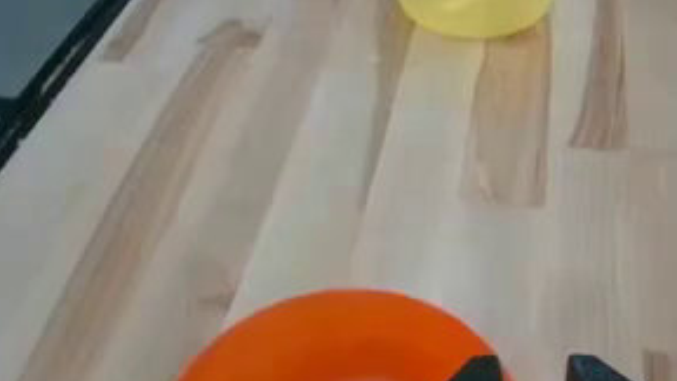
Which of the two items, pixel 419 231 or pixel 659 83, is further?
pixel 659 83

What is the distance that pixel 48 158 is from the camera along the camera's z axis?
0.43 m

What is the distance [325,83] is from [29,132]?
0.519 feet

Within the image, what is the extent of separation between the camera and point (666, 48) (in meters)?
0.46

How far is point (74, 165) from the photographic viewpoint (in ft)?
1.38

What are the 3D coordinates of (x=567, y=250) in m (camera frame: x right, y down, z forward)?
(0.106, 0.027, 0.345)

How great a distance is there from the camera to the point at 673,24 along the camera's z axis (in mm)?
477

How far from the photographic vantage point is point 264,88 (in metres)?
0.46

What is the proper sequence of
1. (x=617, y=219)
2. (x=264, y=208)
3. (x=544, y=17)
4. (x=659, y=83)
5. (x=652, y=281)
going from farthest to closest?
(x=544, y=17) → (x=659, y=83) → (x=264, y=208) → (x=617, y=219) → (x=652, y=281)

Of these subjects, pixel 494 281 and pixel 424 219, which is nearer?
pixel 494 281

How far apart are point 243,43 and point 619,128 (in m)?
0.23

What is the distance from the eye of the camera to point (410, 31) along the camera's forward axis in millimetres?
491

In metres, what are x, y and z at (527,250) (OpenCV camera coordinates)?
(0.088, 0.027, 0.347)

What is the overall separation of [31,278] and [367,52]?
0.739ft

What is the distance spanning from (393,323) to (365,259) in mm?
73

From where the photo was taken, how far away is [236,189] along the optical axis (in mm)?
396

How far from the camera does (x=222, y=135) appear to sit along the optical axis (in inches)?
16.87

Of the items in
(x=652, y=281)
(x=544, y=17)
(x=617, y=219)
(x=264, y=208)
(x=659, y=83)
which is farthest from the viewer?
(x=544, y=17)

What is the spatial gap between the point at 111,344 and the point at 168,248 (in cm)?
5.5

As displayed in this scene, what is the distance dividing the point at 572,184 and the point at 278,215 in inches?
5.75

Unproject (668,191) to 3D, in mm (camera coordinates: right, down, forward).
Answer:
(166, -1, 367)

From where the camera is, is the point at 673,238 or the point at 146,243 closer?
the point at 673,238

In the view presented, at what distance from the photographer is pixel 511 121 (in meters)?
0.42
